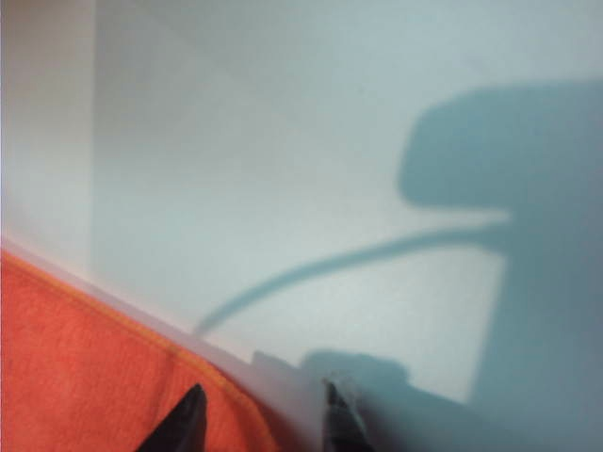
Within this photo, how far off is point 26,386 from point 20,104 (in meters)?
0.099

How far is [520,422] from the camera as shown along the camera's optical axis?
0.319 feet

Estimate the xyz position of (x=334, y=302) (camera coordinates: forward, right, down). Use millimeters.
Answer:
(113, 7, 21)

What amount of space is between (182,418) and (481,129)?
0.090 metres

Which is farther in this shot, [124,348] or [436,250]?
[124,348]

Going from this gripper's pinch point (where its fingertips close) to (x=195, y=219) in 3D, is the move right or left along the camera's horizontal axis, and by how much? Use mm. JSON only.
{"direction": "left", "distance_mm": 24}

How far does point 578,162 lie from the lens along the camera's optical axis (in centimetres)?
9.4

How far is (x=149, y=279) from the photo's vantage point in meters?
0.133

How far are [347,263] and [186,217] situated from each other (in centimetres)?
5.2

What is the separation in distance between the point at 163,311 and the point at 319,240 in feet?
0.180

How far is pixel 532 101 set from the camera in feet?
0.321

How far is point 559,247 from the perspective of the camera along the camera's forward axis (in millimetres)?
95

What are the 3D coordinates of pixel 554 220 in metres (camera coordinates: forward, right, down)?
(0.096, 0.055, -0.001)

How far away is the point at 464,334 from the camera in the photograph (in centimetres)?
10.2

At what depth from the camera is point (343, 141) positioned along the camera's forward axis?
11.3 cm

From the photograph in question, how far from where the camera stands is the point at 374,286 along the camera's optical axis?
109 millimetres

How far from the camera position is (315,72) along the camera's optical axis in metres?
0.116

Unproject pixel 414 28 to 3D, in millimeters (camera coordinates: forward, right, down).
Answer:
(107, 27, -49)

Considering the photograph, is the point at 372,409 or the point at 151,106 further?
the point at 151,106

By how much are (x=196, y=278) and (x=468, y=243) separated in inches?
3.01

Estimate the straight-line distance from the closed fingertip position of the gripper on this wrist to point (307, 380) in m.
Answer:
0.022

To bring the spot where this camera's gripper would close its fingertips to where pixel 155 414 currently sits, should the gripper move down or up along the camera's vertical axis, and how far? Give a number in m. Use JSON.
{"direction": "down", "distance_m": 0.019}

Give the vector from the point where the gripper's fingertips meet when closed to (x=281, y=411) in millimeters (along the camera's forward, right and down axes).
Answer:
(21, 2, 14)

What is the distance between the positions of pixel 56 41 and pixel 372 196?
125mm
